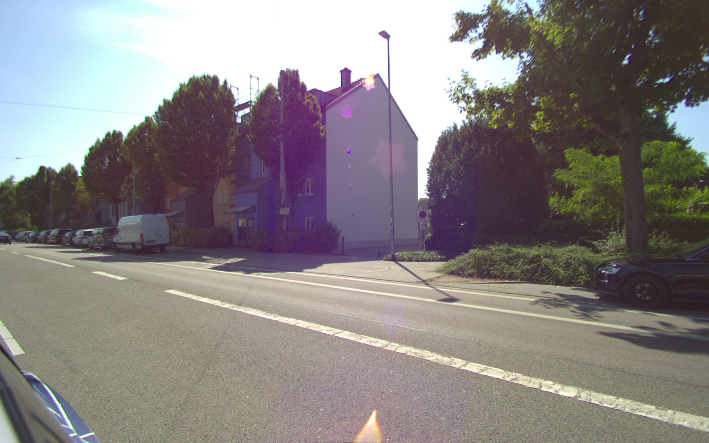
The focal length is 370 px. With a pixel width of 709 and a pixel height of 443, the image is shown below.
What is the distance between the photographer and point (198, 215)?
33.8m

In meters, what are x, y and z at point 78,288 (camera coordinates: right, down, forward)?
(-6.67, 1.64, 9.08)

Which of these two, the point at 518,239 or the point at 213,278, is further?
the point at 518,239

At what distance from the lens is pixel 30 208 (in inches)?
2405

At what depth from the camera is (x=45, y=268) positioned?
14.4 m

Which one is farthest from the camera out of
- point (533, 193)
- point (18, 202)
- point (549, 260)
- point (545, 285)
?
point (18, 202)

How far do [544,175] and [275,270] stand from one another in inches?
478

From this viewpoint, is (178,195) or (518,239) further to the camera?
(178,195)

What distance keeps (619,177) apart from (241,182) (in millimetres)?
24809

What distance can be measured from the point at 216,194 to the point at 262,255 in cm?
1510

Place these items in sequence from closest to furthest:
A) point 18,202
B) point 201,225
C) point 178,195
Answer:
point 201,225 → point 178,195 → point 18,202

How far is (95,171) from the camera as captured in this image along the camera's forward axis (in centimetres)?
4095

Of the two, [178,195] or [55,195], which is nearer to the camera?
[178,195]

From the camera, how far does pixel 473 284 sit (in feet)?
33.5

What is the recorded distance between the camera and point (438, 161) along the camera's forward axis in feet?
55.1

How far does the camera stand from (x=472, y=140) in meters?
16.1

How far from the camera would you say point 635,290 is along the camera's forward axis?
725 centimetres

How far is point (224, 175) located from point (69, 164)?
42478 mm

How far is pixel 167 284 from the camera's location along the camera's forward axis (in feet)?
31.9

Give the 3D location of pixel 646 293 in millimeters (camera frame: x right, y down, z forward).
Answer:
(5717, 1370, 7072)

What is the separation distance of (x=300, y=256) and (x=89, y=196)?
42.3 meters

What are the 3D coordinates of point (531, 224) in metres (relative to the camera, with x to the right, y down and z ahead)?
(7.63, 0.17, 15.40)

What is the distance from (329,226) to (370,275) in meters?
11.9
